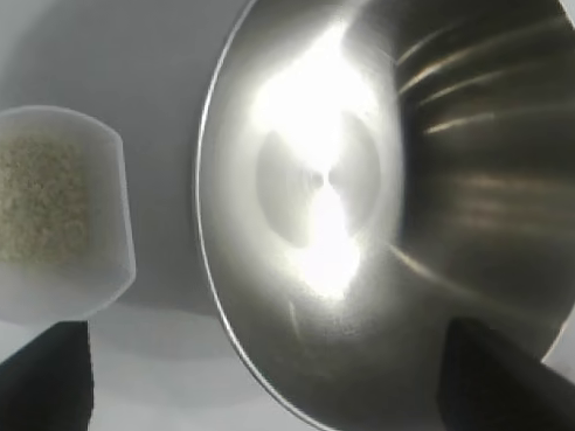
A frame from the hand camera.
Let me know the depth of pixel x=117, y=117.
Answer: 289 mm.
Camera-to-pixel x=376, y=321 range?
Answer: 322 mm.
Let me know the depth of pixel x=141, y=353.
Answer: 308 mm.
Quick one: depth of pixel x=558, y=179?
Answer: 298 mm.
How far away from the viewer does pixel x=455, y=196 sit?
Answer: 333 mm.
